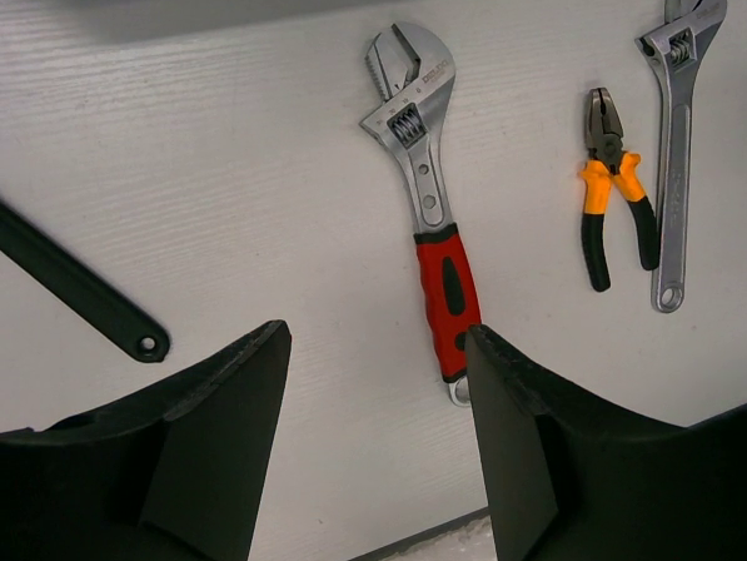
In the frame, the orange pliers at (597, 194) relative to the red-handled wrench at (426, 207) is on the right.
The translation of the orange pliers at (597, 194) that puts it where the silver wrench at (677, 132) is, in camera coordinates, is 6.2 centimeters right, 4.7 centimeters up and 1.0 centimeters forward.
